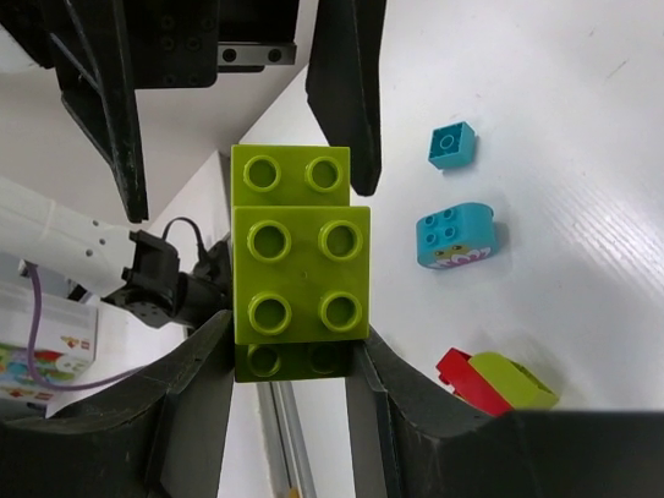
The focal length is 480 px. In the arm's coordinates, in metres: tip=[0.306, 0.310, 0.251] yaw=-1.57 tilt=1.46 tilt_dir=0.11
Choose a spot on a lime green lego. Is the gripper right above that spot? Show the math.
Lime green lego: pixel (516, 386)
Spot straight below the gripper: (559, 434)
Offset right in the picture ≈ -0.009 m
Offset up in the picture ≈ 0.026 m
Picture right, in the arm's axes = (cos(yaw), sin(yaw)) = (cos(-1.57), sin(-1.57)) = (0.001, -1.000)
Picture up, in the arm's axes = (-sin(yaw), cos(yaw)) = (1.000, 0.001)
Move = offset right × picture right + offset up × picture up = -0.009 × (0.001, -1.000) + 0.026 × (1.000, 0.001) = (0.026, 0.009) m
New position = tip + move = (0.306, 0.310) + (0.026, 0.009) = (0.332, 0.319) m
Distance to move = √(0.026² + 0.009²) = 0.028 m
Lined up (within 0.02 m)? 0.028 ≥ 0.02, so no
